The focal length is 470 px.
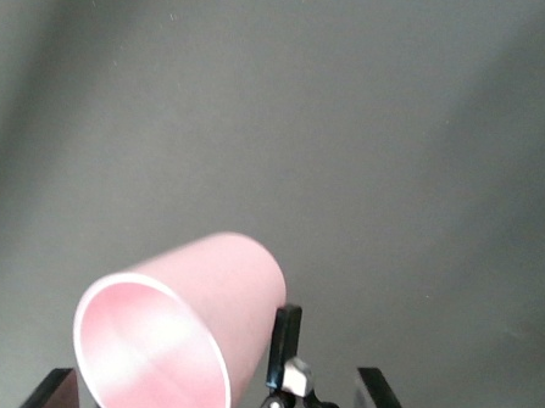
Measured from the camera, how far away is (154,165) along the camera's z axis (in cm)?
65.8

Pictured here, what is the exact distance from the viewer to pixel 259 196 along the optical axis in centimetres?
64.3

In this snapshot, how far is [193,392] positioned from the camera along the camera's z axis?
0.710ft

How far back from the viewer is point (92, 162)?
676mm

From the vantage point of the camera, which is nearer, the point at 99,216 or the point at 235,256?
the point at 235,256

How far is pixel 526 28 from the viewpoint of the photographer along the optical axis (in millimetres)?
512

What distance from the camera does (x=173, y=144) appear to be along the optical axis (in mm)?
640

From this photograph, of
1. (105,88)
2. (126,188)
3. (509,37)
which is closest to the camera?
(509,37)

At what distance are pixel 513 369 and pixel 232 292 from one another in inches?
23.63

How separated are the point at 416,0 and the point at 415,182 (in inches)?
8.09

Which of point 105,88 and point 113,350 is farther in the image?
point 105,88

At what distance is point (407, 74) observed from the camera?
0.550 metres

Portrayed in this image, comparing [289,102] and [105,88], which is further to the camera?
[105,88]

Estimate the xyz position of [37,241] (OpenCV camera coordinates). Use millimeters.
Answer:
(-390, 62, 753)

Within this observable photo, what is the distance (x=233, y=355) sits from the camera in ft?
0.596

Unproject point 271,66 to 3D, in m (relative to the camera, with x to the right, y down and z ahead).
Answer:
(-0.002, -0.166, 0.576)

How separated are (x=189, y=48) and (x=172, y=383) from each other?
0.465m

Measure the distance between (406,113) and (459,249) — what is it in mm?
187

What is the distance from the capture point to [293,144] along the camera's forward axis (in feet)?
1.990

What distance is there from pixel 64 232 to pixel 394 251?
0.505 m

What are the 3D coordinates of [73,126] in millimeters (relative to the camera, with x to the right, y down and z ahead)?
(-285, -112, 660)

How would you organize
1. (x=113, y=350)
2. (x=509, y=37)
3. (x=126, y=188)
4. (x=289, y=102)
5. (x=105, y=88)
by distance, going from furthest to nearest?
(x=126, y=188)
(x=105, y=88)
(x=289, y=102)
(x=509, y=37)
(x=113, y=350)
